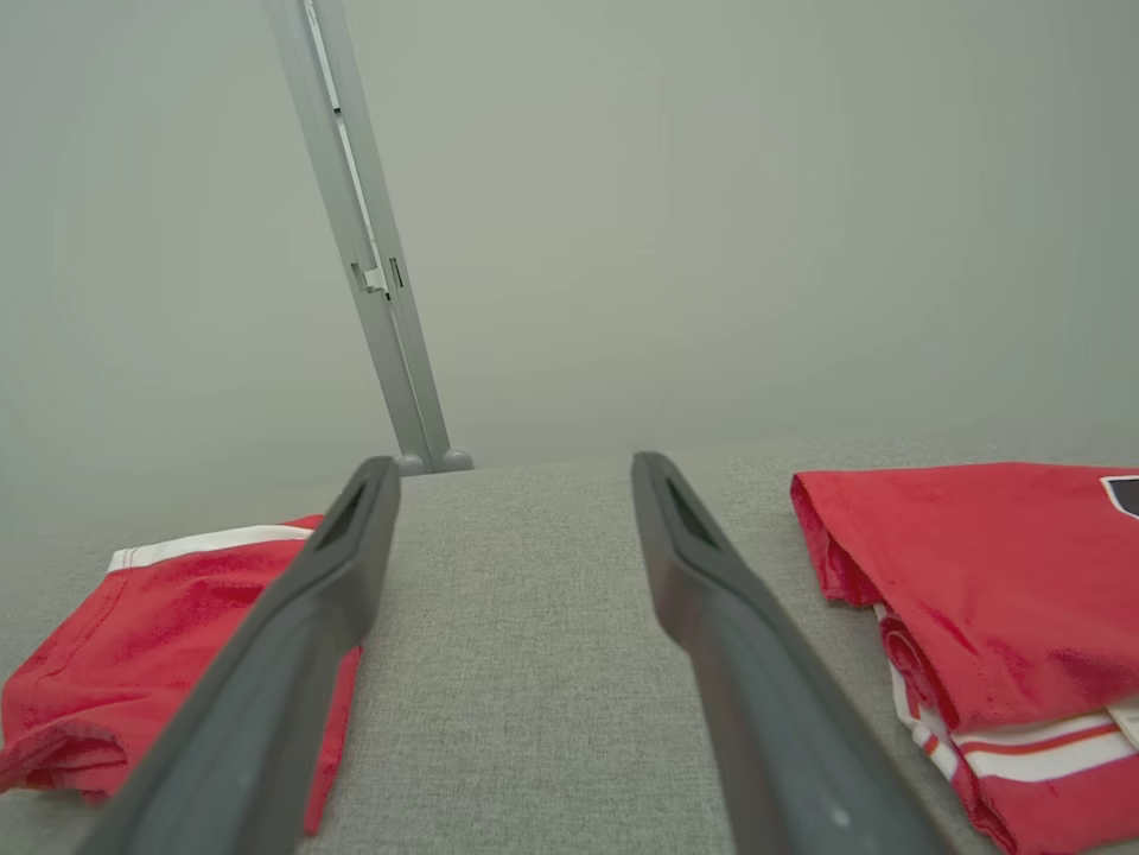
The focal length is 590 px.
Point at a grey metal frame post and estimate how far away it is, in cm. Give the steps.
Position in the image: (385, 306)
Opposite edges: (337, 242), (395, 225)
Size in the image = sqrt((395 - 337)**2 + (242 - 225)**2) = 60 px
Real size ~ 7.4 cm
Distance from the camera = focal length * real size / size in the image = 590 * 7.4 / 60 = 72.8 cm
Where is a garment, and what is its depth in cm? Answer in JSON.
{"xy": [1055, 577], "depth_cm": 23.9}
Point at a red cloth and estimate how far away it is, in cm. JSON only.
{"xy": [95, 692], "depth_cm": 25.2}
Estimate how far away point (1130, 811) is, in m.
0.171
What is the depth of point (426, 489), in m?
0.471
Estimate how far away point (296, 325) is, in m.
0.757
